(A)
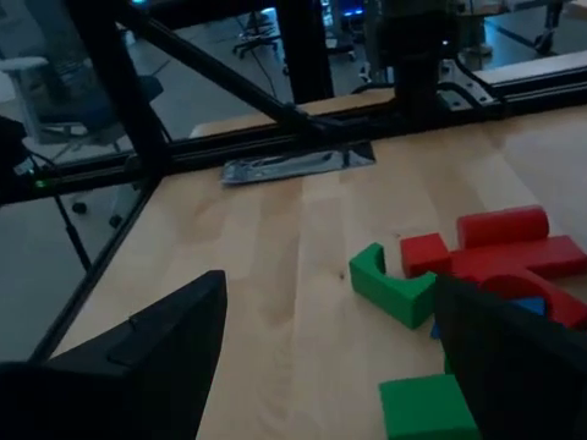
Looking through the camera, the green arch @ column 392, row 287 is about 269mm away.
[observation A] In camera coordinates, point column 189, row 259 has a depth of 388mm.
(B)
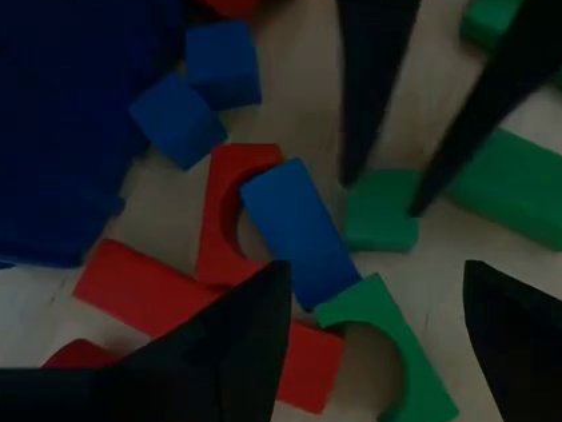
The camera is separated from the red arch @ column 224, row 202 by 188mm.
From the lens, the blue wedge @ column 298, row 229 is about 187mm away.
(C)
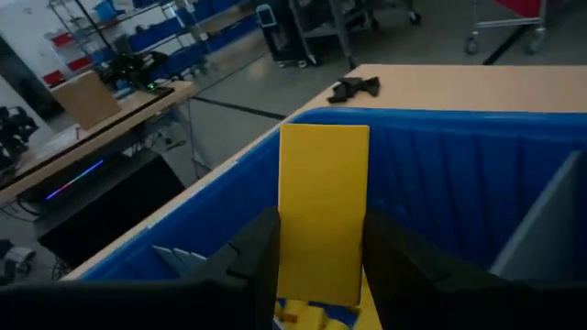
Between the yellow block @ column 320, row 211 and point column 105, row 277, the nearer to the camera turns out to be the yellow block @ column 320, row 211.
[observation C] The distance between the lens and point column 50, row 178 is 1550mm.
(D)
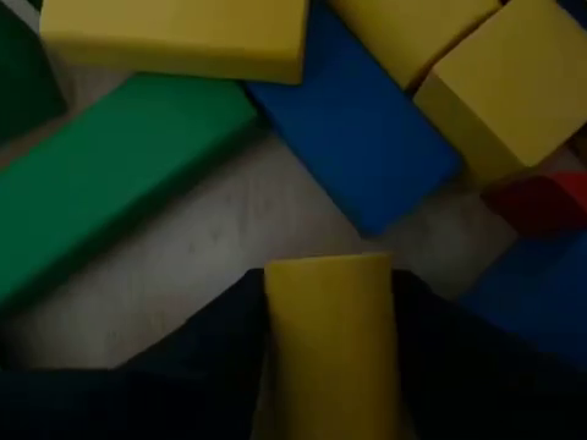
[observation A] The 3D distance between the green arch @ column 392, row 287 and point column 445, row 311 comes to 175mm.
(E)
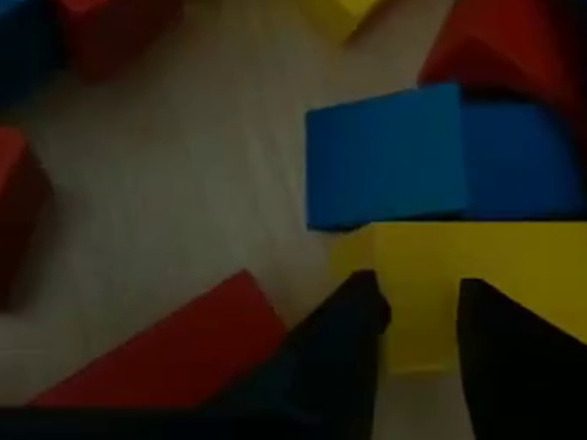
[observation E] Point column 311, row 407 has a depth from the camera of 61mm.
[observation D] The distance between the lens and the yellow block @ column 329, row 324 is 84mm.
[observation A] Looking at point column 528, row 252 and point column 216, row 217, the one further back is point column 216, row 217.
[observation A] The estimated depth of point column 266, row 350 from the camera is 283mm.
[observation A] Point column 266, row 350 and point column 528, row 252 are 201mm apart.
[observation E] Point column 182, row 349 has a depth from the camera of 109mm.
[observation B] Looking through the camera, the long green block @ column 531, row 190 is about 164mm away.
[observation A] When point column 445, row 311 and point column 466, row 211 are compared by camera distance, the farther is point column 466, row 211.
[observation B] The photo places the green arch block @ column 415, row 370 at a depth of 155mm.
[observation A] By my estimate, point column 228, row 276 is 355mm from the camera.
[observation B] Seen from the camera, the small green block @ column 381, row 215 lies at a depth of 175mm.
